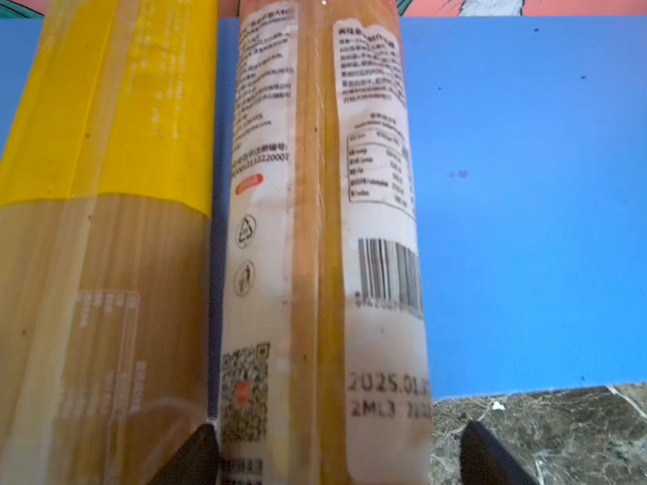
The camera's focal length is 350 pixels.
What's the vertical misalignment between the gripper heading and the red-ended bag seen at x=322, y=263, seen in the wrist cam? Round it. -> I'd say 0.04m up.
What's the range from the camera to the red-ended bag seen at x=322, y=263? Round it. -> It's 0.10m away.
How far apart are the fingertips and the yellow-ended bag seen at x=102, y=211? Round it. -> Estimated at 0.10m.
